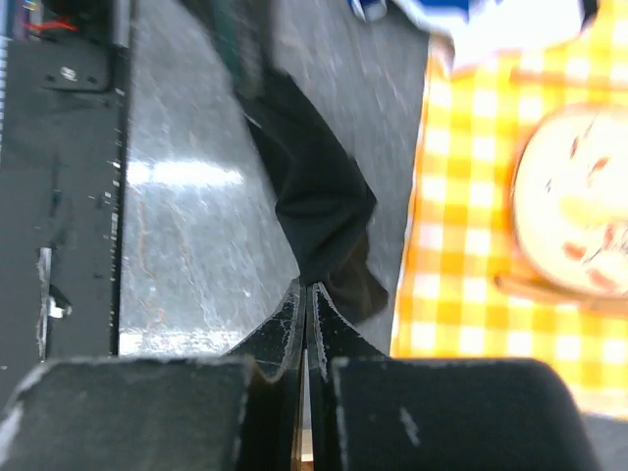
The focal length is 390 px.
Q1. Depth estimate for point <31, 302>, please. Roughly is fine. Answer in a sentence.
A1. It's 37 cm away.

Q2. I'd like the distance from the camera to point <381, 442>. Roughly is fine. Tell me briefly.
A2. Around 3 cm.

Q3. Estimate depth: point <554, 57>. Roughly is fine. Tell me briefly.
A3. Roughly 42 cm.

